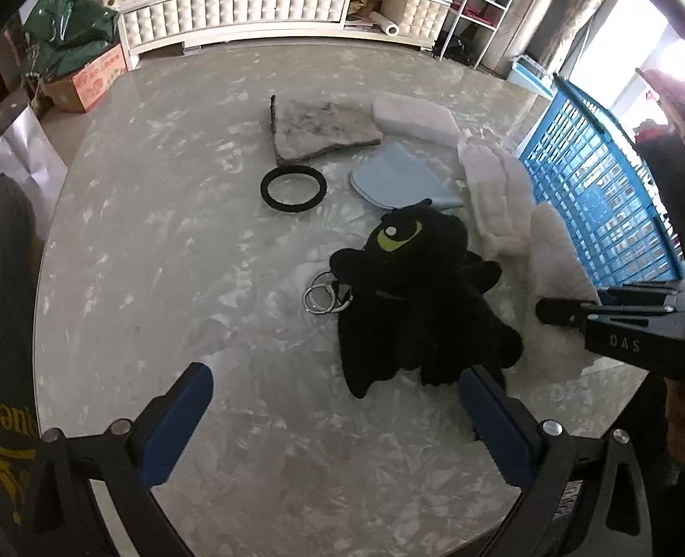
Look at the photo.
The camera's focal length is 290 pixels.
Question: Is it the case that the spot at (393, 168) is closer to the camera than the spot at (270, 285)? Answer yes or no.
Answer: No.

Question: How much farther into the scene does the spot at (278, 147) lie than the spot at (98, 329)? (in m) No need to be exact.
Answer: 0.07 metres.

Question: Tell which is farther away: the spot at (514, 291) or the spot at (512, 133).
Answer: The spot at (512, 133).

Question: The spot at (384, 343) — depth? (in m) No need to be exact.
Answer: 0.17 metres.

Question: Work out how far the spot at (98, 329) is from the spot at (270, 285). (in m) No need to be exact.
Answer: 0.13 metres.

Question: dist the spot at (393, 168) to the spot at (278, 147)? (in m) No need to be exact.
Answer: 0.10 metres.

